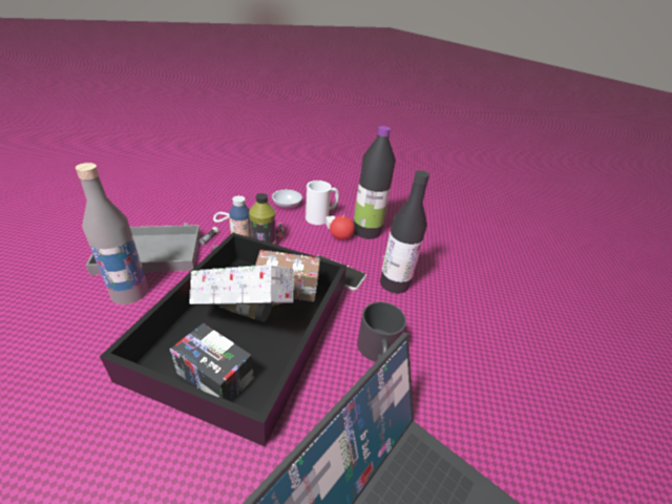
Between the bottle @ (263, 219) and the spot at pixel (206, 169), the more distant from the lens is the spot at pixel (206, 169).
The estimated distance from the spot at pixel (453, 106) to the spot at pixel (192, 396) is 2.333 m.
Given the spot at pixel (585, 281) and the spot at pixel (192, 396), the farther one from the lens is the spot at pixel (585, 281).
Relative to the camera, the spot at pixel (453, 106) sits at a depth of 2.334 m.
As the crow flies, the spot at pixel (154, 266) to the bottle @ (263, 219) is 0.276 m.
The z-distance from the camera to the spot at pixel (465, 193) is 1.355 m.
